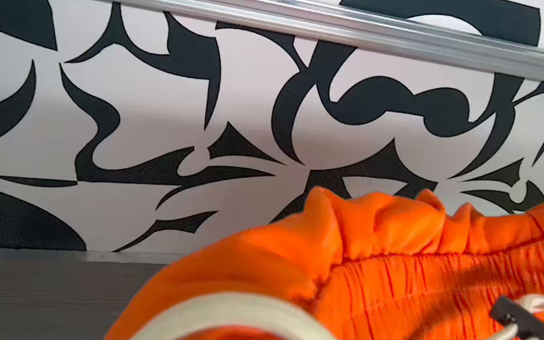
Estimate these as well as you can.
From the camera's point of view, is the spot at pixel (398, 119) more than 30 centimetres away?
Yes.

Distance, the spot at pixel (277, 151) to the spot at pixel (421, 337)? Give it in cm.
45.4

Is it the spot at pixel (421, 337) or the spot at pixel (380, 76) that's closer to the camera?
spot at pixel (421, 337)

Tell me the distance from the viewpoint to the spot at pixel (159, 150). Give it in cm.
56.3

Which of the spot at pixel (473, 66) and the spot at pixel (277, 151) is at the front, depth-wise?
spot at pixel (473, 66)

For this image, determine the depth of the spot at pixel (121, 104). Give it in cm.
51.5

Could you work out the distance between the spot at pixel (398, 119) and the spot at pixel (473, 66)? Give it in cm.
12.2

